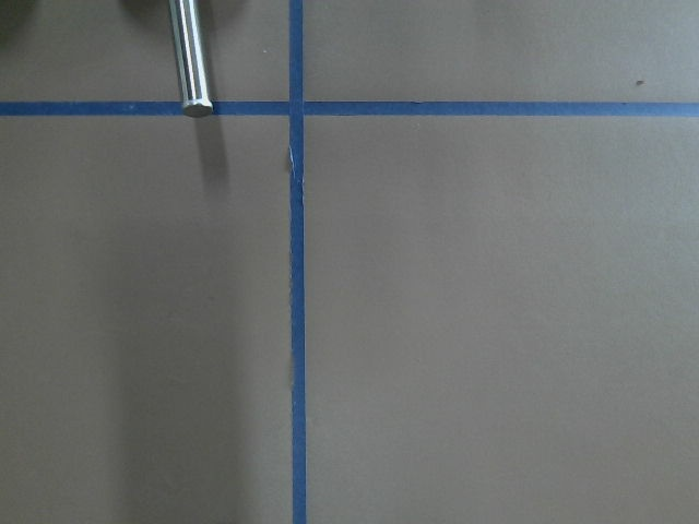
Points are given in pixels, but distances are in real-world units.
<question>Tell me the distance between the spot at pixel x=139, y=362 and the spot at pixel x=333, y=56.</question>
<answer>26.1 cm</answer>
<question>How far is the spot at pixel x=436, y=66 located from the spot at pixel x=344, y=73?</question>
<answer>6.7 cm</answer>
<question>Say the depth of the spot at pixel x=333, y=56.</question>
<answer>36.6 cm</answer>
